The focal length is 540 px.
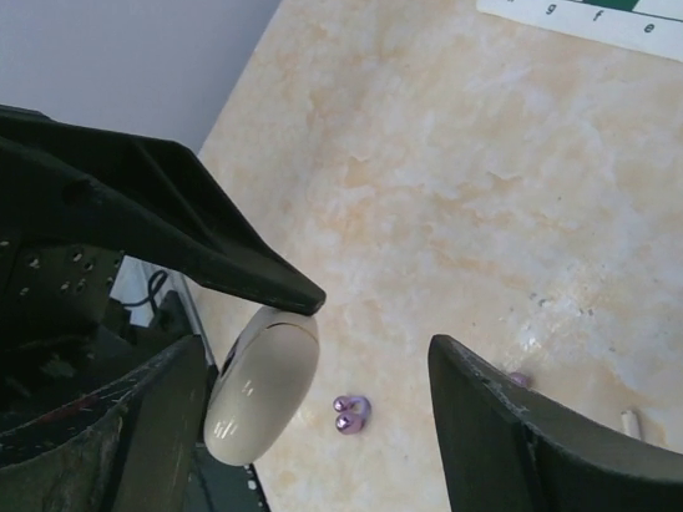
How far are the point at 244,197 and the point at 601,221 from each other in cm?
39.9

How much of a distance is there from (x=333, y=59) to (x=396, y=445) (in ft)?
1.242

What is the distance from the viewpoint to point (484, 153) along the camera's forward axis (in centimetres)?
36.5

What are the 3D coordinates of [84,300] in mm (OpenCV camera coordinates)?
(-95, 17, 197)

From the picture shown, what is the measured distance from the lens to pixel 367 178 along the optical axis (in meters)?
0.450

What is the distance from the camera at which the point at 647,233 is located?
0.272 m

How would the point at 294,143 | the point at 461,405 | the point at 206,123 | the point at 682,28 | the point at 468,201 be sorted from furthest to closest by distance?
the point at 206,123
the point at 294,143
the point at 468,201
the point at 682,28
the point at 461,405

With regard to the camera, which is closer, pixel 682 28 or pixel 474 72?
pixel 682 28

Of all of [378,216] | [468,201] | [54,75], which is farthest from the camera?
[54,75]

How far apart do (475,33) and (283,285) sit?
31.8 centimetres

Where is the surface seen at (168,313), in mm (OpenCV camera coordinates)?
(-206, 69, 637)

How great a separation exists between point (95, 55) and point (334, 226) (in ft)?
1.435

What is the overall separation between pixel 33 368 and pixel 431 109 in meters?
0.331

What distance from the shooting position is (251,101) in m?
0.660

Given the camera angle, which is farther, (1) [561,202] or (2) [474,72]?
(2) [474,72]

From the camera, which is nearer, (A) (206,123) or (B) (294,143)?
(B) (294,143)

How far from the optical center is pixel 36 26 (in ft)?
2.088

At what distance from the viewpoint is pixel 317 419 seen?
1.351 feet

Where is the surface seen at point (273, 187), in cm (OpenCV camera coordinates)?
(-7.0, -7.1, 56.0)

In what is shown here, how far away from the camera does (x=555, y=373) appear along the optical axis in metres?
0.285

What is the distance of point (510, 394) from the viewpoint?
10.0 cm

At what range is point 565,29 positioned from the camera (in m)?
0.344

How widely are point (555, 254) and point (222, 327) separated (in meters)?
0.361
